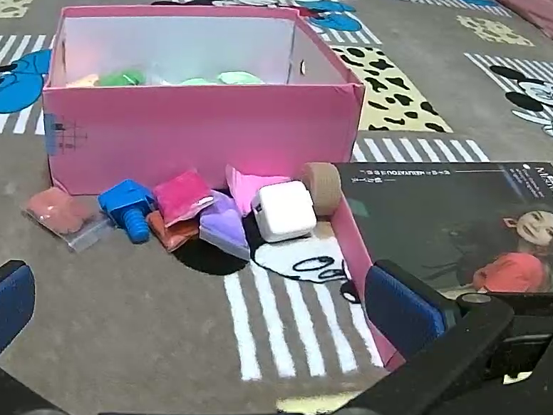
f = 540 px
Q: If a wiper moved rightward across the whole photo, which would it pass later, the blue toy bolt at pixel column 127, row 202 or the white charger cube at pixel column 282, row 208?
(A) the white charger cube
(B) the blue toy bolt
A: (A) the white charger cube
Q: If a hook dragged the pink box at pixel column 147, row 134 horizontally until it reached the nearer side edge of the picture, would it move right or left?
(A) right
(B) left
A: (B) left
Q: Suppose the blue toy bolt at pixel column 127, row 202 leans over sideways onto the white charger cube at pixel column 282, row 208. Which side of the blue toy bolt at pixel column 127, row 202 should be propped, left or right, camera's view?
(A) right
(B) left
A: (A) right
